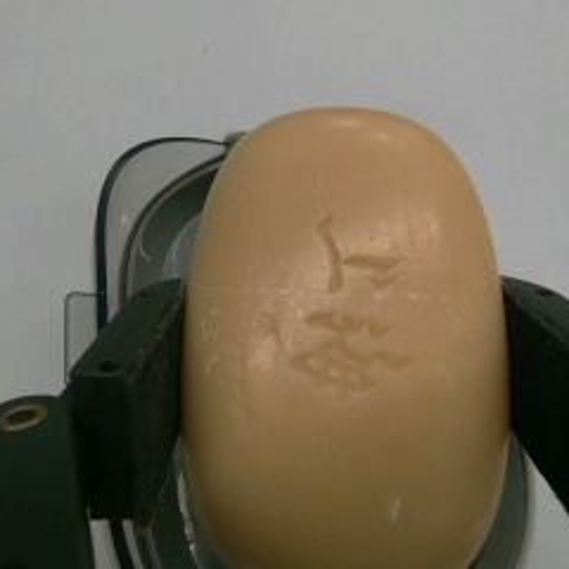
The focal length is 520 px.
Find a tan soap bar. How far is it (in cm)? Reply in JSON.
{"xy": [344, 344], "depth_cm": 7.7}
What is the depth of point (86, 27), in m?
0.239
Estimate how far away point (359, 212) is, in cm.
8.4
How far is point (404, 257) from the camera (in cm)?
8.2
